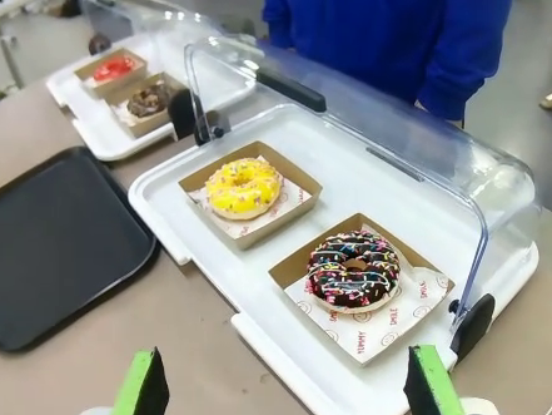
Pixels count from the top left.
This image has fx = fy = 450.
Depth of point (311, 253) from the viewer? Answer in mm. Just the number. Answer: 464
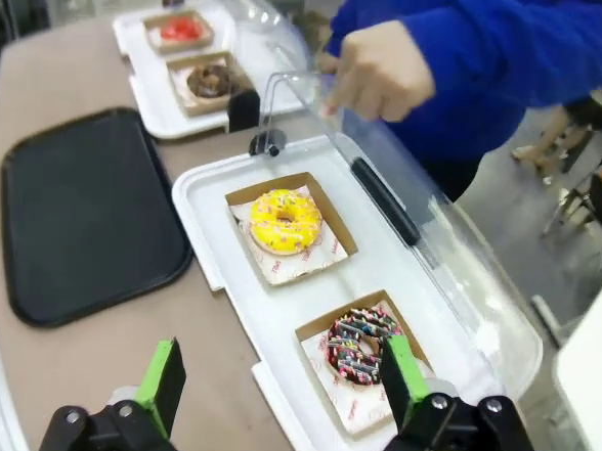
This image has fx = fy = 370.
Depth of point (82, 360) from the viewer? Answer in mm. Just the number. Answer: 356
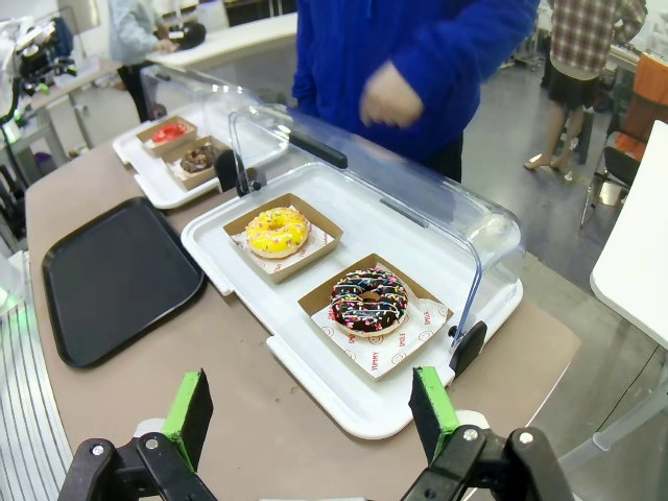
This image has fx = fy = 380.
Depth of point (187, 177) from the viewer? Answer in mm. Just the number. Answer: 689
